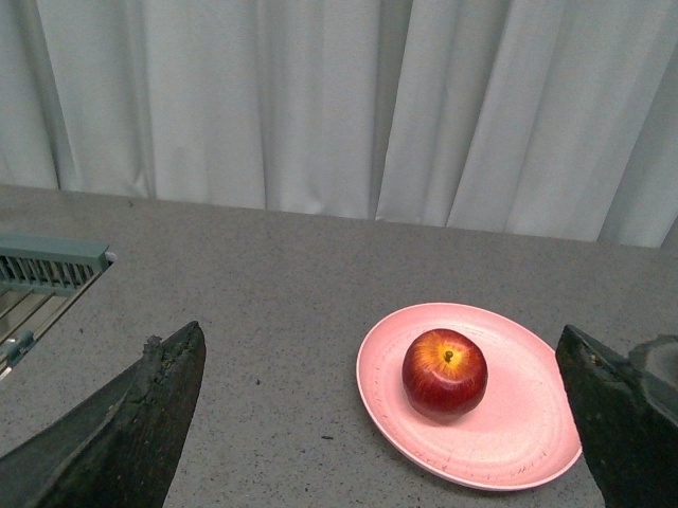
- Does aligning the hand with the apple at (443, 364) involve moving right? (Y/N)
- Y
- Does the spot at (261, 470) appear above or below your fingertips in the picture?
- below
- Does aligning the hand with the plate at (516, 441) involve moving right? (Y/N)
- Y
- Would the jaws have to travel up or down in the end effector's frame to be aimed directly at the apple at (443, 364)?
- down
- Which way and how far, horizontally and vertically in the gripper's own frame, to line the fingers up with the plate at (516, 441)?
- 15.7 cm right, then 27.7 cm down
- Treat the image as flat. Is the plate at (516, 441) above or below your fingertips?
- below
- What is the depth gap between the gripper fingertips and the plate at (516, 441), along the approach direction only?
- 17.6 cm
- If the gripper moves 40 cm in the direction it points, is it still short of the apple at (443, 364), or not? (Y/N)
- N
